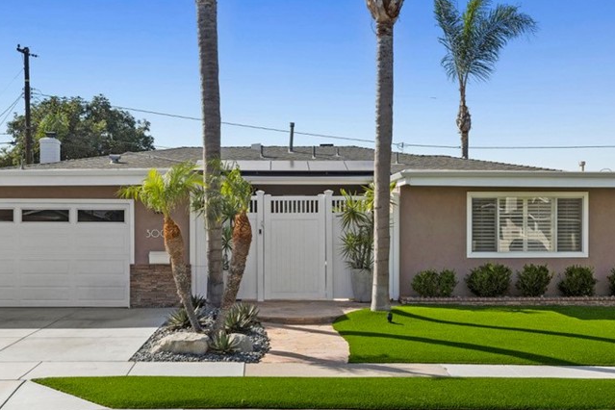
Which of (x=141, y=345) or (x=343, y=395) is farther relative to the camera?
(x=141, y=345)

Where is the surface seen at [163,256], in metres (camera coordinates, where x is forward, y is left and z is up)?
(15.54, 3.17, -1.13)

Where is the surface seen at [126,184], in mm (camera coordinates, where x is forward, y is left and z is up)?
(15271, 3891, 442)

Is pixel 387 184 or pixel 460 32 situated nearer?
pixel 387 184

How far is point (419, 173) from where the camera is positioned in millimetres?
15598

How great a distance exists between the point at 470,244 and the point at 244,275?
5.17 metres

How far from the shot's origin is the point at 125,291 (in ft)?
51.5

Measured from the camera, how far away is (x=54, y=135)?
26.0 m

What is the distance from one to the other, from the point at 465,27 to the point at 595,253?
34.5ft

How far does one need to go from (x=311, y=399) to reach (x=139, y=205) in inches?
365

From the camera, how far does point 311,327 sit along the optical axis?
12.8 m

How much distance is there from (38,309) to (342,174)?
778cm

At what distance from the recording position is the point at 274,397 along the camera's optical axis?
25.4ft

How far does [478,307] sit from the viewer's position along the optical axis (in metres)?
15.2

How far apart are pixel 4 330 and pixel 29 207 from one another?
4.02 metres

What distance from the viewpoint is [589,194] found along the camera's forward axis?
1663cm

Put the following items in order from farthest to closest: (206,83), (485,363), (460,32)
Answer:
(460,32) → (206,83) → (485,363)

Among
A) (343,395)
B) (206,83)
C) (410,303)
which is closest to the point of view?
(343,395)

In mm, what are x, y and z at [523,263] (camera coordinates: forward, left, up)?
(16401, -4908, -1336)

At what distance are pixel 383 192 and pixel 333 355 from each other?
4.25m

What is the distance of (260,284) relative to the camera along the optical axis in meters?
16.0

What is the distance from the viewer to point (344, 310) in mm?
14423

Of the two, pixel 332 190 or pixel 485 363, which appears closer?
pixel 485 363
